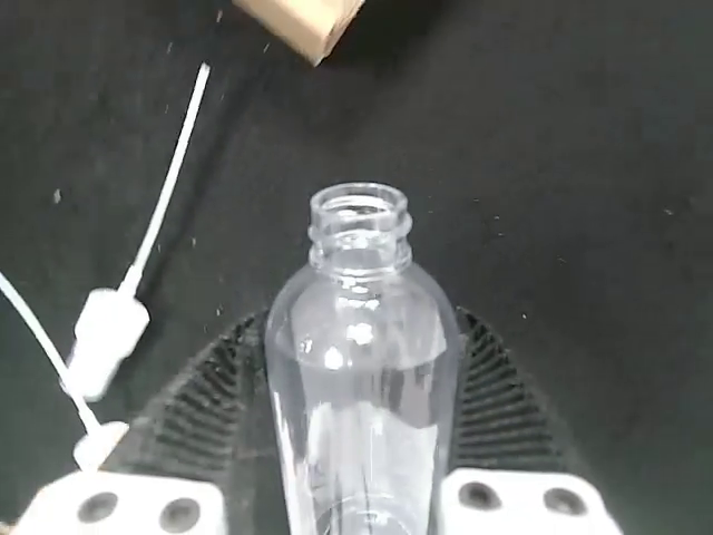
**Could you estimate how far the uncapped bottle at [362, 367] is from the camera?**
approximately 11.3 cm

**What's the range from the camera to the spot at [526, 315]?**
approximately 23.1 cm

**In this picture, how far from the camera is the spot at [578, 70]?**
approximately 21.0 cm

